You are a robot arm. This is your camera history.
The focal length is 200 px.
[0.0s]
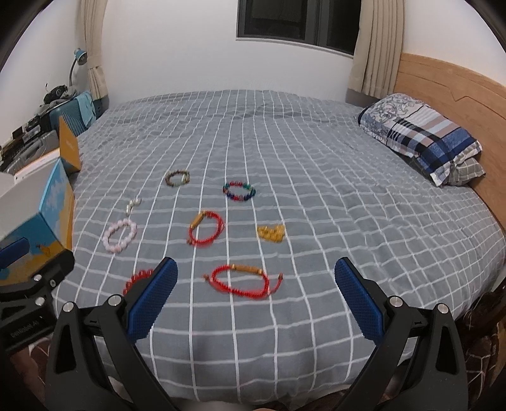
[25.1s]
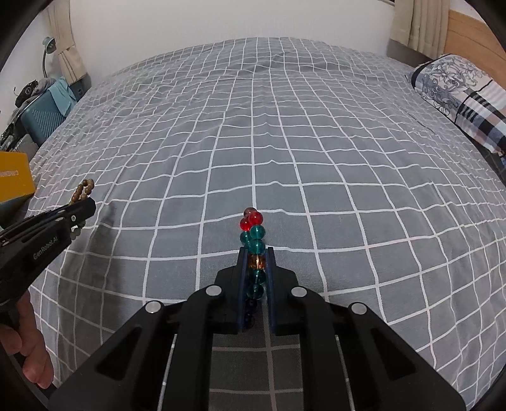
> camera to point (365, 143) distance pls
approx. 25.0 centimeters
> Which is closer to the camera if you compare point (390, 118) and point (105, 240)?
point (105, 240)
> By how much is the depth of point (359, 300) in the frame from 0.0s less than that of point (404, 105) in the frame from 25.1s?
30.6 centimeters
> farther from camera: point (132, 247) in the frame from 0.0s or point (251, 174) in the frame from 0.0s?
point (251, 174) in the frame from 0.0s
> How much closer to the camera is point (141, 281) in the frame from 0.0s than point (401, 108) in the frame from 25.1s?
29.0 centimeters
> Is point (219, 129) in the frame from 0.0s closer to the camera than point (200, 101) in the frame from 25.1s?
no
